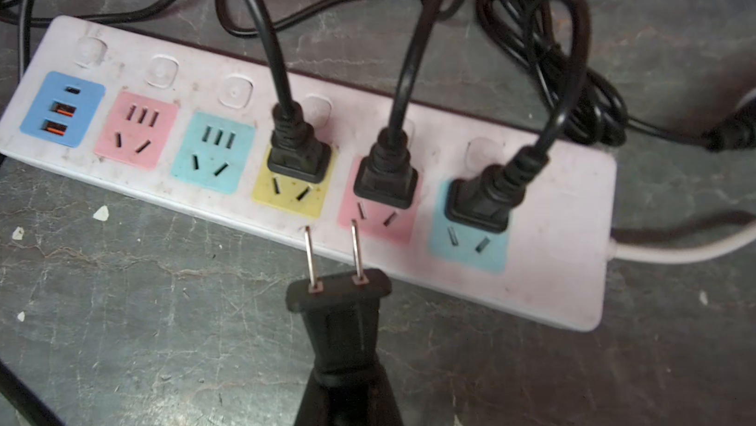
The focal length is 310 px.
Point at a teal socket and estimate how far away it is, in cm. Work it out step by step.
Pixel: (212, 150)
Edge pixels: (201, 187), (224, 118)
Size in the image = sqrt((224 - 201)^2 + (187 - 118)^2) = 73 px
Actual size ≈ 3.4 cm
Depth = focal length * actual size / size in the image = 310 * 3.4 / 73 = 14.4 cm
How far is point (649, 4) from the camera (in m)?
0.194
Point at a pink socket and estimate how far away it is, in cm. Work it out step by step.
Pixel: (136, 129)
Edge pixels: (123, 163), (149, 98)
Size in the image = sqrt((149 - 123)^2 + (163 - 98)^2) = 70 px
Actual size ≈ 3.3 cm
Depth = focal length * actual size / size in the image = 310 * 3.3 / 70 = 14.6 cm
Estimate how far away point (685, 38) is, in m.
0.189
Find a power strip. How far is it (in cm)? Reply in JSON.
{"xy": [552, 244], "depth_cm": 13.9}
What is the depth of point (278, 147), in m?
0.126
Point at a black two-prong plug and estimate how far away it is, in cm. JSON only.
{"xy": [339, 302], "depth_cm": 8.0}
